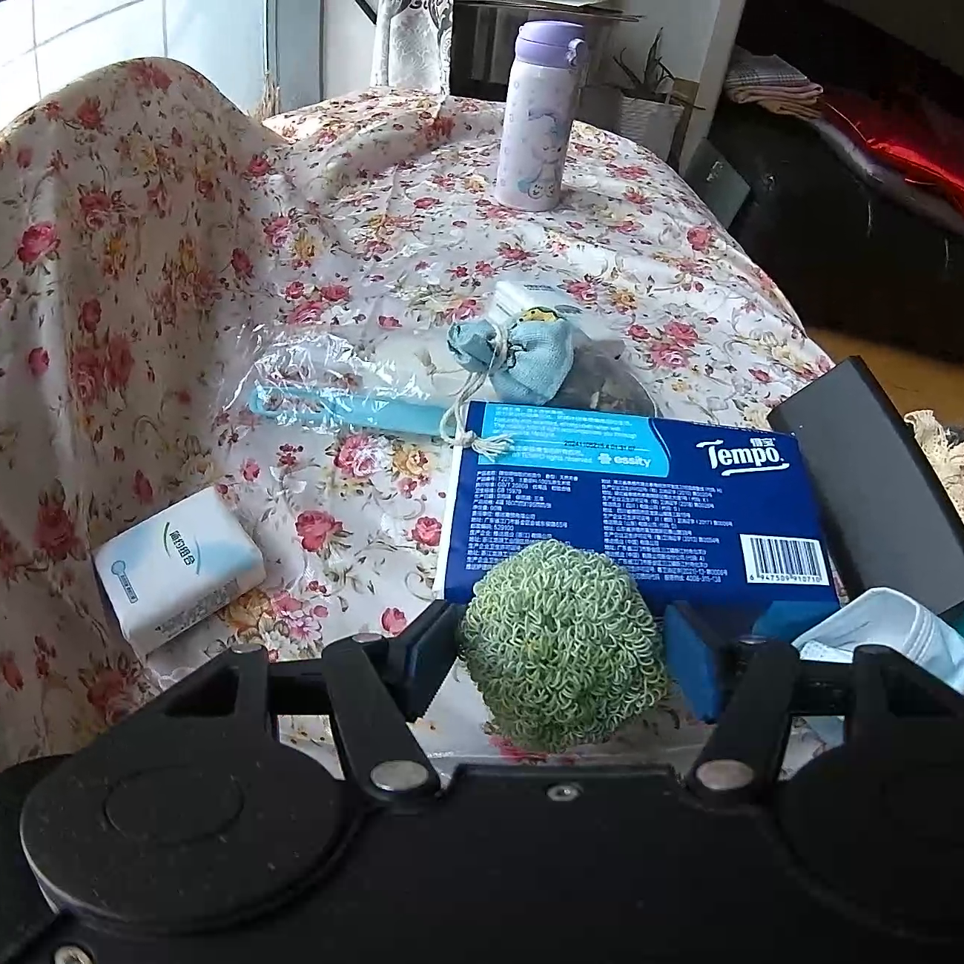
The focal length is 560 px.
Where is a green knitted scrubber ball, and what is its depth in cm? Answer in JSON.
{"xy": [558, 627], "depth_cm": 12.0}
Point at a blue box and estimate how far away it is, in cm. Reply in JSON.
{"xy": [710, 513], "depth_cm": 20.5}
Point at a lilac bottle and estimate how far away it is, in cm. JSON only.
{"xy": [549, 48], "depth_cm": 34.1}
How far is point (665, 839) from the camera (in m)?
0.049
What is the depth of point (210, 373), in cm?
28.2
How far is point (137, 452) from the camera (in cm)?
22.0
